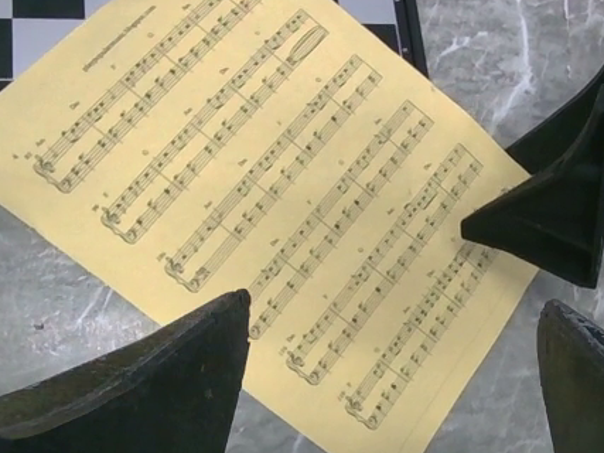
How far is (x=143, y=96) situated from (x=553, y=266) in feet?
0.793

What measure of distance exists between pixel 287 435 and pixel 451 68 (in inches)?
10.06

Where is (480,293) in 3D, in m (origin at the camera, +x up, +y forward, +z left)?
(-0.042, 0.365, -0.110)

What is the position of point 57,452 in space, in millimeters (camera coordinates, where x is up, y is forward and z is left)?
(-26, 76, 28)

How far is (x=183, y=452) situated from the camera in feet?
0.368

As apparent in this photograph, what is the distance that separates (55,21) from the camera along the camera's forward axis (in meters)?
0.362

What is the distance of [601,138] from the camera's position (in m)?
0.244

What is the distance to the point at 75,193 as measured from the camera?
1.147ft

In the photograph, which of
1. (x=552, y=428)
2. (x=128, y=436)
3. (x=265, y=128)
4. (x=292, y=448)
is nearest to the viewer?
(x=128, y=436)

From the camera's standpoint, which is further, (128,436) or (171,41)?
(171,41)

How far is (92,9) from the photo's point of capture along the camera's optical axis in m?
0.366

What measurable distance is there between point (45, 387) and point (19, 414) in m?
0.014

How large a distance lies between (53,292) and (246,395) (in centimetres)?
11.4

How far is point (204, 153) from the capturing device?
1.177 ft

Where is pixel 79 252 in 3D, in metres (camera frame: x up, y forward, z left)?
(-0.014, 0.349, 0.114)

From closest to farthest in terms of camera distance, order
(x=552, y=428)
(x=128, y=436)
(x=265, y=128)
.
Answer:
(x=128, y=436)
(x=552, y=428)
(x=265, y=128)

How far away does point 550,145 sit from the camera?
0.357m

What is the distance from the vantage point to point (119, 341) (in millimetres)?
343

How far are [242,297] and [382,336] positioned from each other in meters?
0.218

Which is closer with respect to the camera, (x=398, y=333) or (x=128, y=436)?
(x=128, y=436)

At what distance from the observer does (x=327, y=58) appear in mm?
376

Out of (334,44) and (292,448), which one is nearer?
(292,448)

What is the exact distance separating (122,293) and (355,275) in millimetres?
126
